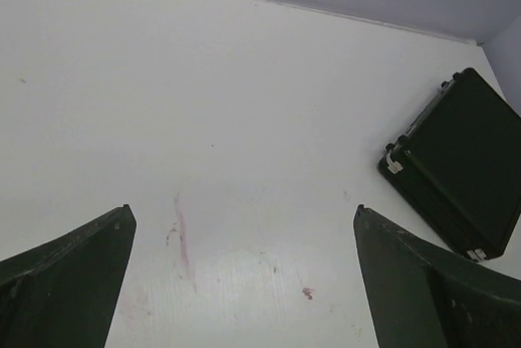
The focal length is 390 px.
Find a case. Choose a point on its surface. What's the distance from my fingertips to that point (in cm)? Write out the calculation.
Where the fingertips would meet: pixel (242, 217), depth ≈ 14.9 cm
Case: pixel (473, 158), depth ≈ 59.6 cm
Forward = object depth - fingertip depth = 59.6 - 14.9 = 44.7 cm
Right of the fingertips ≈ 33.3 cm
Down from the fingertips ≈ -3.3 cm
Total distance = √(forward² + right² + down²) = √(44.7² + 33.3² + (-3.3)²) = 55.8 cm
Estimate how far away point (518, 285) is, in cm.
7.7
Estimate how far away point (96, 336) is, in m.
0.117
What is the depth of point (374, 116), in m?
0.643
